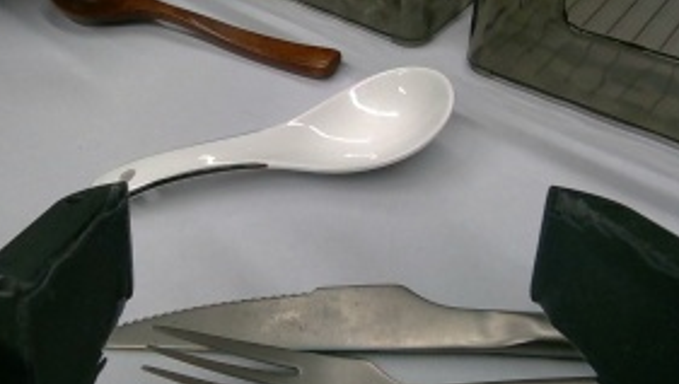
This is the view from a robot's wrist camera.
Query: Distance of the knife at column 349, row 320 from the lens? Roughly is fine. Reply in plain English.
Result: The depth is 15 cm.
Query: Would you say the spot at column 416, row 310 or the spot at column 119, row 136 is farther from the camera? Reply in plain English.
Result: the spot at column 119, row 136
Query: Which has the larger depth value, the spot at column 559, row 220 or the spot at column 167, row 276? Reply in plain English.
Result: I'd go with the spot at column 167, row 276.
Query: How far away does the spot at column 622, row 382 sit from the point where this was shot? Roughly is fine. Reply in plain English.
Result: Somewhere near 8 cm.
Query: ok so the spot at column 585, row 278 and the spot at column 327, row 61, which one is further away from the camera in this shot
Reply in plain English.
Result: The more distant is the spot at column 327, row 61.
Query: Tell me the distance between the knife at column 349, row 320 and the spot at column 585, row 278. Roughly is fine. Reply in plain English.
Result: My estimate is 8 cm.
